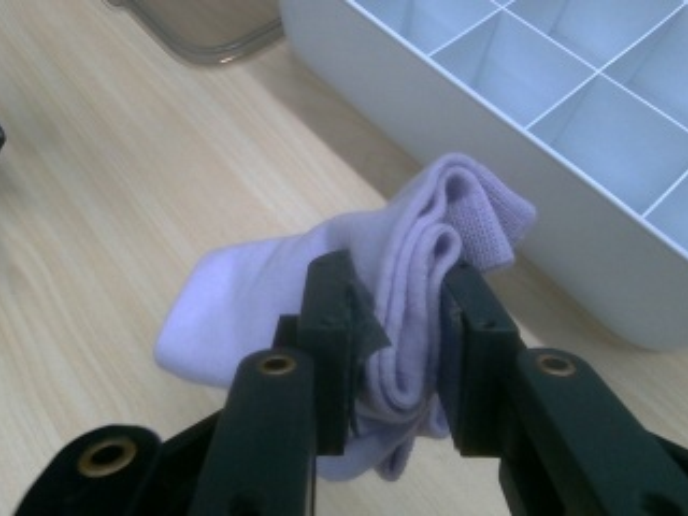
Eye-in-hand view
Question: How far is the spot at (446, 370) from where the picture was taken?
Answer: 8.3 centimetres

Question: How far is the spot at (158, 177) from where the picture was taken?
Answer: 26.8 centimetres

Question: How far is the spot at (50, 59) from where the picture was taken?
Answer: 30.7 centimetres

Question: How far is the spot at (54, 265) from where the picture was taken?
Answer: 24.5 centimetres

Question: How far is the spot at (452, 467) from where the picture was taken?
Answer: 20.3 centimetres

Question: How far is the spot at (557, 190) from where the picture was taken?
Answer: 18.6 centimetres

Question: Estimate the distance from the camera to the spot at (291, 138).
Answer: 27.9 centimetres

